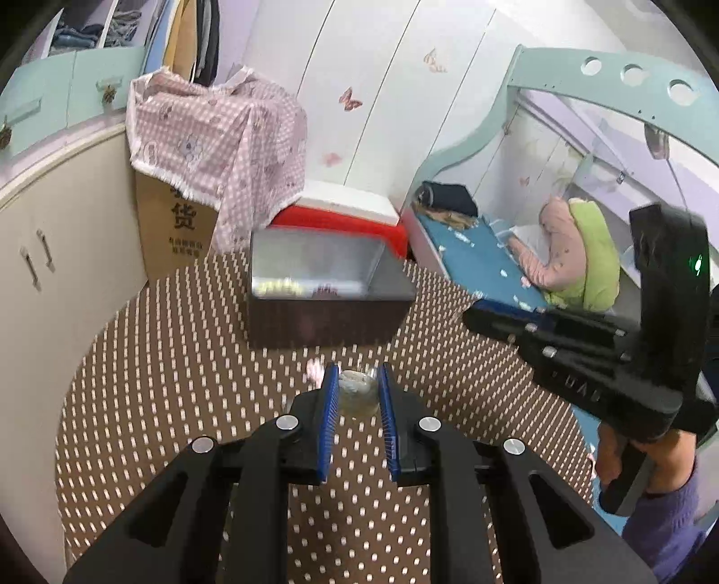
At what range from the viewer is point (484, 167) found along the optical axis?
146.0 centimetres

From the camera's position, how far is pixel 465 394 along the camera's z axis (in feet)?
0.86

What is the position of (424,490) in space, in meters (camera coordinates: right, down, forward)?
(0.050, 0.149, 0.178)

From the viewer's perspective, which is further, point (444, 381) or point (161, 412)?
point (444, 381)

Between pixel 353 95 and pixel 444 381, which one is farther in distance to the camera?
pixel 353 95

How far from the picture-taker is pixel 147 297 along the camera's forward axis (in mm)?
225

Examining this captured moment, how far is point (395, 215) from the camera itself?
1.36 metres

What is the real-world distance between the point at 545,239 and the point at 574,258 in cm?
23.3

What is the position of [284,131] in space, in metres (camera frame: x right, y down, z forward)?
(-0.308, -0.682, 0.938)

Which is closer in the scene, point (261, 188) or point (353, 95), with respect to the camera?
point (261, 188)

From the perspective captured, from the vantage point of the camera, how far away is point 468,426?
23.5 centimetres

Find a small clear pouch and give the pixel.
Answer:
[357, 393]

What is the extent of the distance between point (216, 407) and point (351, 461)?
0.11 metres

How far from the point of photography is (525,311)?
0.526ft

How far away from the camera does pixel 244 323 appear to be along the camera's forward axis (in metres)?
0.25

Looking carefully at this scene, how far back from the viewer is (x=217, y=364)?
0.681 feet

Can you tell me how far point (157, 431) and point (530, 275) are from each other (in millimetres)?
1551

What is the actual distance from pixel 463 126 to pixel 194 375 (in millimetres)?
1695
